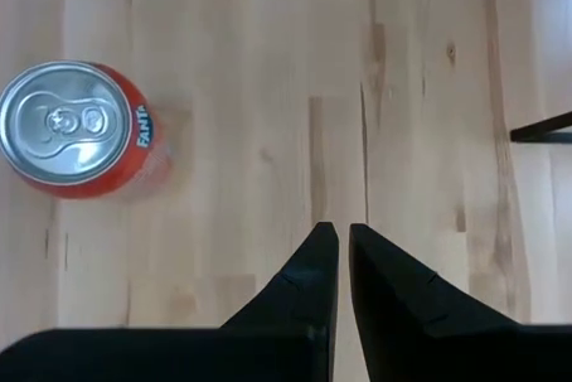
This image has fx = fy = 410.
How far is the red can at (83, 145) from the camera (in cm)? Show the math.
Real size: about 5.9 cm
Endpoints: (83, 62), (83, 197)
Size in pixels = 197 - 62 = 135 px
Depth = focal length * real size / size in pixels = 410 * 5.9 / 135 = 17.9 cm
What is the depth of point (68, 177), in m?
0.173
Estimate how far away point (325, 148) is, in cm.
32.2
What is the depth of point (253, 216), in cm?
30.6
